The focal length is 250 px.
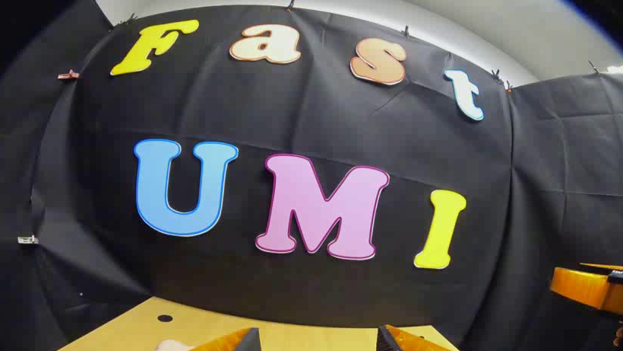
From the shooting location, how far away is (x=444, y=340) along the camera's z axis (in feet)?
1.835

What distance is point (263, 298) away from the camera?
0.668m

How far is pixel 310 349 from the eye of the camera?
525mm

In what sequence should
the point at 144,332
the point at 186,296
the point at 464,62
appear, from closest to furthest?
the point at 144,332
the point at 186,296
the point at 464,62

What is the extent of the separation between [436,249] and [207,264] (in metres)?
0.759

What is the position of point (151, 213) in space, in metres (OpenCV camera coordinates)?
(-0.501, 0.109, 0.635)

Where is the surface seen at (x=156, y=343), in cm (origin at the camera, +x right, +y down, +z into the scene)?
(-45.1, 49.4, 41.5)

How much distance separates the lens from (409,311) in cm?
67.6

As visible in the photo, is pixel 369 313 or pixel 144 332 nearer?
pixel 144 332

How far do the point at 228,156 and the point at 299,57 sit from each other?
43.6 centimetres

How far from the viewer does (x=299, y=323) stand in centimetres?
66.8

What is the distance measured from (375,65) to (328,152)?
411 mm

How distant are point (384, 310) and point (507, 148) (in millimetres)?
891

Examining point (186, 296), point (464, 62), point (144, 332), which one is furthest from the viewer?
point (464, 62)

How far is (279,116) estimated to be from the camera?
2.296 feet

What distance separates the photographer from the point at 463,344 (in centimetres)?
66.9

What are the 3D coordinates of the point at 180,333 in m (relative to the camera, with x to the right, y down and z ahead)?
(-0.409, 0.508, 0.503)

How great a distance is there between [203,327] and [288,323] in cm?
29.3

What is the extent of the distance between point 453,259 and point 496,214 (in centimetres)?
28.1

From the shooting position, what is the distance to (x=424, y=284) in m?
0.690

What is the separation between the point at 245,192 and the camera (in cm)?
67.5
